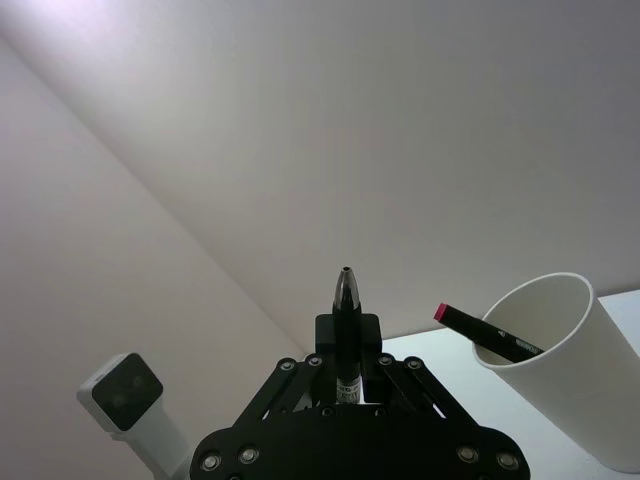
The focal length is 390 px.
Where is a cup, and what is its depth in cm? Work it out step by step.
Position in the image: (583, 384)
Edge pixels: (545, 414), (616, 327)
Apparent size = √((616 - 545)² + (414 - 327)²) = 112 px
Real size ≈ 7.1 cm
Distance = focal length × real size / apparent size = 390 × 7.1 / 112 = 24.7 cm
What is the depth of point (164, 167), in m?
0.85
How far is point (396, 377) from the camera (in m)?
0.14
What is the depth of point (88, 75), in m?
0.79
